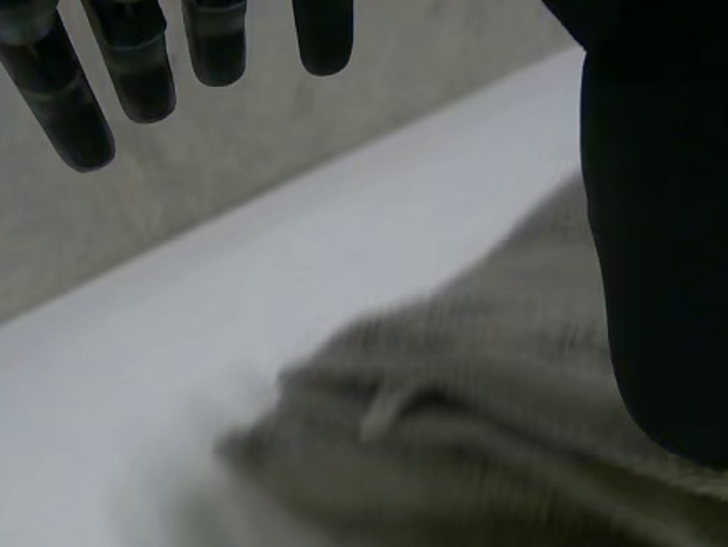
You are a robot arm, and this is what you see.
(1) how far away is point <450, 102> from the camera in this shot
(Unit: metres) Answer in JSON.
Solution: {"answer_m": 0.801}
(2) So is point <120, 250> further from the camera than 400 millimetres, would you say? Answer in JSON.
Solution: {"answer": true}
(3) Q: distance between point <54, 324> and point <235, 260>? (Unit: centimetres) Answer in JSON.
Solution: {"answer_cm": 16.1}
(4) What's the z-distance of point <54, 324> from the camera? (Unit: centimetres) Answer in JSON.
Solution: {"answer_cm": 51.0}
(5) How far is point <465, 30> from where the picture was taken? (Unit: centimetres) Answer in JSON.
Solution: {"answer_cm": 79.8}
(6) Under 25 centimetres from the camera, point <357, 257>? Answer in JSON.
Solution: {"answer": false}
